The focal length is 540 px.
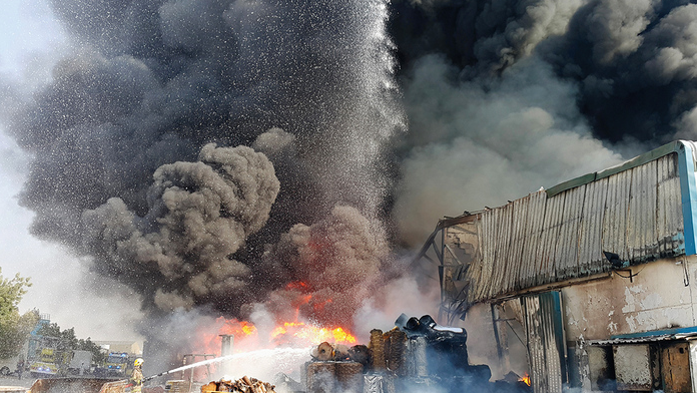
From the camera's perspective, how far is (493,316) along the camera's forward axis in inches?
784

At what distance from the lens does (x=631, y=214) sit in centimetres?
1466

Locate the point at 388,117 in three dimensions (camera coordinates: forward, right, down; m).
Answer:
(41.92, 3.06, -6.13)

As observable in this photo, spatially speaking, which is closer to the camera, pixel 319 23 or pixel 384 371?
pixel 384 371

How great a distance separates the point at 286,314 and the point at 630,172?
22.6m

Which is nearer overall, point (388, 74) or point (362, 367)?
point (362, 367)

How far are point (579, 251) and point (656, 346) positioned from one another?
3396mm

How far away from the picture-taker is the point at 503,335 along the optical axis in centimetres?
2032

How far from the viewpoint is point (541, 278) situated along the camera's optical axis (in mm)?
17253

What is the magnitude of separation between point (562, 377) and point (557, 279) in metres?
2.86

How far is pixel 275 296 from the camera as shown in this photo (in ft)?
112

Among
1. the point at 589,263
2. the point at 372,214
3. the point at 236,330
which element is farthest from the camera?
the point at 372,214

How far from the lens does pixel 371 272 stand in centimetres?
3539

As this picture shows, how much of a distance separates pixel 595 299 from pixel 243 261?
96.0 feet

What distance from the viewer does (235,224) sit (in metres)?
39.4

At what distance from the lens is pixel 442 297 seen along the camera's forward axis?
75.0ft

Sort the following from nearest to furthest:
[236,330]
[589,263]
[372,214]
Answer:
[589,263], [236,330], [372,214]

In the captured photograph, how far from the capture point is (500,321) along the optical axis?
65.6ft

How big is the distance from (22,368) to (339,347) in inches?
1180

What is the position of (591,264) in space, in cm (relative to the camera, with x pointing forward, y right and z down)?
(1552, 692, 193)

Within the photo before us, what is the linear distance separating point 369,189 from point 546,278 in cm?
2523

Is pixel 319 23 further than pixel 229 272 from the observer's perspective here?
Yes

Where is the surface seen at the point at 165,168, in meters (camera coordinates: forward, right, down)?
(39.71, -13.66, -2.06)
